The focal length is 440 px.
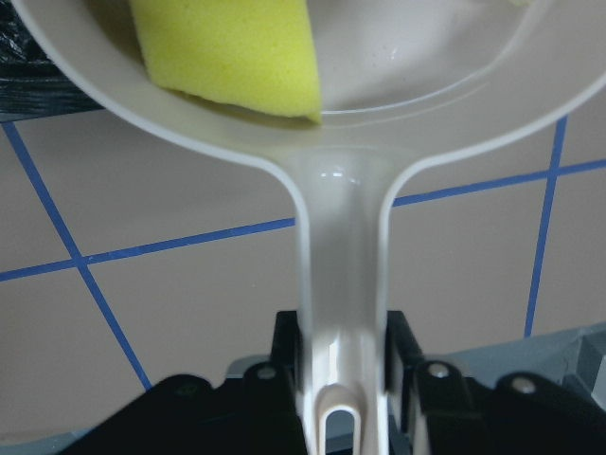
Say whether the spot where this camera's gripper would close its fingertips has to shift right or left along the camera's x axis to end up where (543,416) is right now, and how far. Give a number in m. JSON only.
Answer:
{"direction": "right", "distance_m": 0.038}

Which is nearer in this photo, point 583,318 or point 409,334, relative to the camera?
point 409,334

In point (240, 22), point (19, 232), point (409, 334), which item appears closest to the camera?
point (409, 334)

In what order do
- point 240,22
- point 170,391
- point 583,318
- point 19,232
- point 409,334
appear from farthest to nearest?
1. point 583,318
2. point 19,232
3. point 240,22
4. point 409,334
5. point 170,391

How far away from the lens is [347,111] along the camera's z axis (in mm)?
191

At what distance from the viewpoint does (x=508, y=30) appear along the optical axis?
18.3 centimetres

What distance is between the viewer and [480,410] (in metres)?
0.091

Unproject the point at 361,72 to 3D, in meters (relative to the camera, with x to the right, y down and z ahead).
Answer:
(0.022, -0.066, 0.190)

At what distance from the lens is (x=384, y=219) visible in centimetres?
13.6

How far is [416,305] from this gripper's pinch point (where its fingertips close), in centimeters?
37.4

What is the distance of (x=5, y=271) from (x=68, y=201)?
0.342 ft

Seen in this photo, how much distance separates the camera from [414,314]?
519 millimetres

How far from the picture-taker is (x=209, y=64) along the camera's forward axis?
17.3cm

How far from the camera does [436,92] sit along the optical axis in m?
0.190

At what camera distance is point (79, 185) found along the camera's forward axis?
38.5 cm

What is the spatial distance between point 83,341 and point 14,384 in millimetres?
104

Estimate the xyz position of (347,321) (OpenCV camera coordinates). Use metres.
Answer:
(0.012, 0.032, 0.148)

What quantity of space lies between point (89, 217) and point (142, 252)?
5.7cm

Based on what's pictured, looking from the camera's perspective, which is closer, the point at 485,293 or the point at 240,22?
the point at 240,22

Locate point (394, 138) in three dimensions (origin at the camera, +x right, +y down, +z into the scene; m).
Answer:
(0.031, -0.033, 0.166)

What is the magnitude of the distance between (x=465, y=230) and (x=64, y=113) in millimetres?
377

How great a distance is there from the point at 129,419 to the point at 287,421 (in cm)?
3.5

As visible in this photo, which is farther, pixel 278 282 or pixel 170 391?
pixel 278 282

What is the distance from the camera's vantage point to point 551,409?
0.312 feet

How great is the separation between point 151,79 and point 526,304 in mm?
510

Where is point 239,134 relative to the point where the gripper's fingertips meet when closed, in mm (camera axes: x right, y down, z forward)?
(-38, -73, 4)

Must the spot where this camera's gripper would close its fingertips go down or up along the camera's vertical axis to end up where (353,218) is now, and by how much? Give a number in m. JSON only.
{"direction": "up", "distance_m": 0.041}
